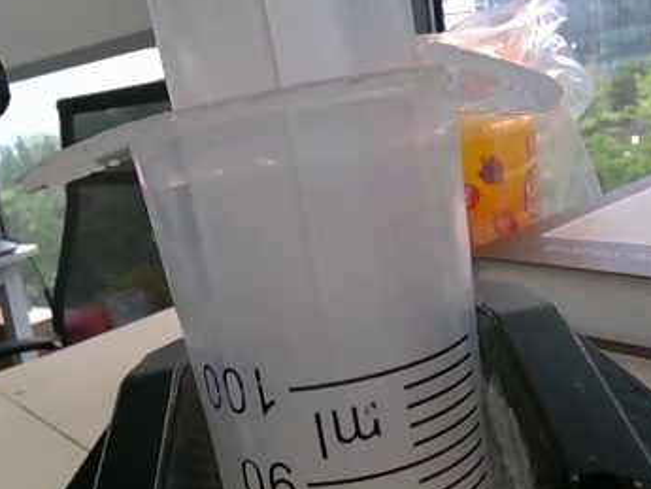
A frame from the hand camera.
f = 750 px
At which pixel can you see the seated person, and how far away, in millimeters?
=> not visible
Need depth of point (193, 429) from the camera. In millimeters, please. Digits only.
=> 78
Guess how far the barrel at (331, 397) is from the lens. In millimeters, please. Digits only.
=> 74
